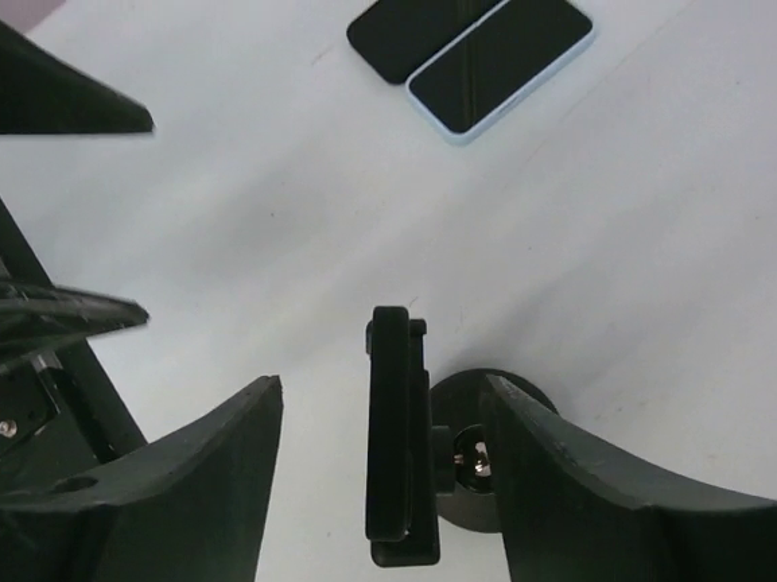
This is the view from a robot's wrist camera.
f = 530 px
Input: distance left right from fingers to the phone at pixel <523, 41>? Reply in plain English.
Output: I'd say 11.3 cm right.
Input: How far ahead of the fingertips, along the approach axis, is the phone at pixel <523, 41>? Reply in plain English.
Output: That'd be 36.3 cm.
